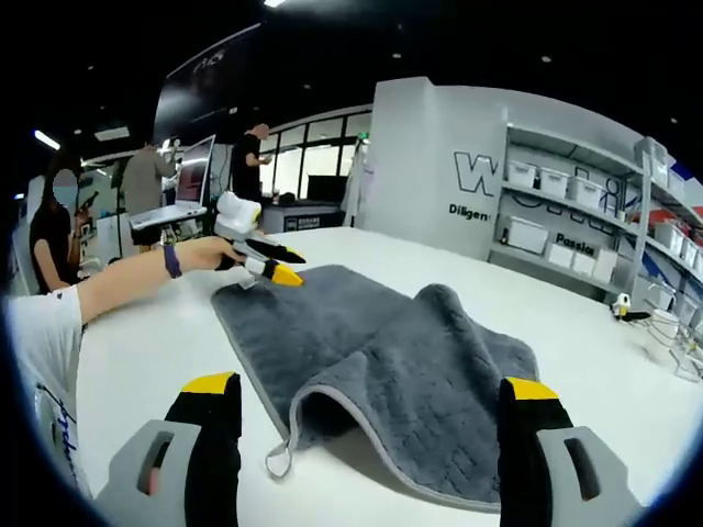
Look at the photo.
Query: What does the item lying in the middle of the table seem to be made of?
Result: It seems to be made of soft, plush fabric.
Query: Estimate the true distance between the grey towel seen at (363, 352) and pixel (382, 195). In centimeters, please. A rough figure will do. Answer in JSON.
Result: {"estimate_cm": 274}
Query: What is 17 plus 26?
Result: 17 plus 26 is 43.
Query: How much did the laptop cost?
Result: Can't tell from a photo.
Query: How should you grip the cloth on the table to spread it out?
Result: Pinch its corners and pull gently.
